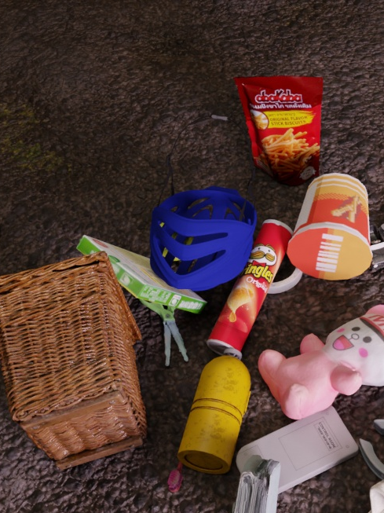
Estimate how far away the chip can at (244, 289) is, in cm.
106.3
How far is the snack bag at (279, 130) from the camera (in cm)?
118.0
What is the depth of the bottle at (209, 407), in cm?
95.8
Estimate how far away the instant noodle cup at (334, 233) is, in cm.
109.2
